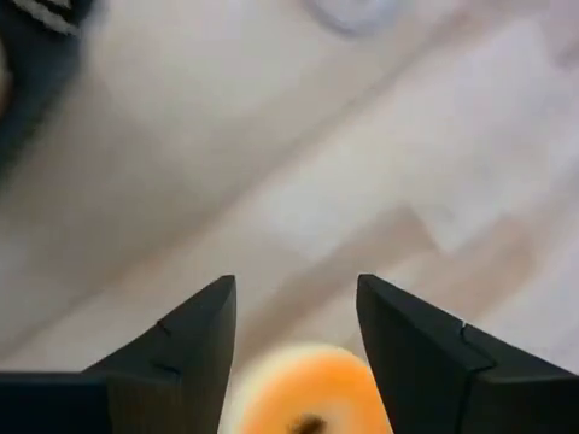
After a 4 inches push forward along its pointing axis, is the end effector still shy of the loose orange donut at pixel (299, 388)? no
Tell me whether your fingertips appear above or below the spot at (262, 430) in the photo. above
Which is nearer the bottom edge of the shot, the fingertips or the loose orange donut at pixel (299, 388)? the loose orange donut at pixel (299, 388)
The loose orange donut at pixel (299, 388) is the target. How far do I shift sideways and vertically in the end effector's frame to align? 0.2 inches right, 2.9 inches down
